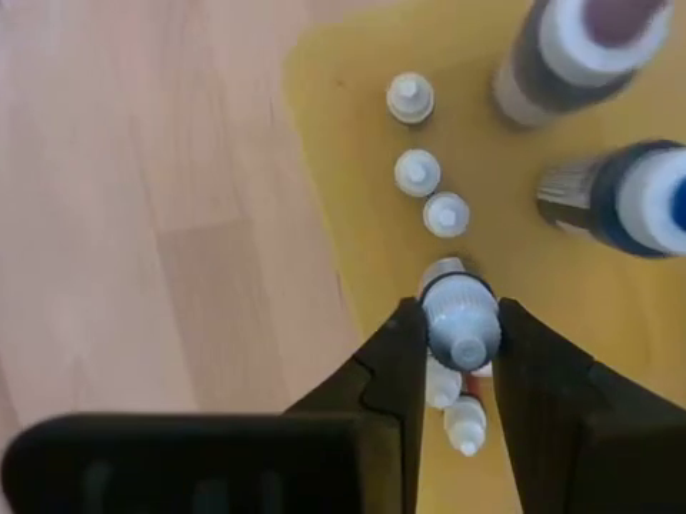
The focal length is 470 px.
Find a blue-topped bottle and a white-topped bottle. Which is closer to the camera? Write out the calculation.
Blue-topped bottle: at (660, 197), depth ≈ 11.7 cm
White-topped bottle: at (463, 414), depth ≈ 19.3 cm
Compare the depths: 11.7 < 19.3
Answer: blue-topped bottle
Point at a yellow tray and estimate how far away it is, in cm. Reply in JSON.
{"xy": [655, 314], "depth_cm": 22.3}
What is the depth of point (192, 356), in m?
0.229
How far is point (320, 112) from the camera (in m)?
0.214
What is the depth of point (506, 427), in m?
0.092
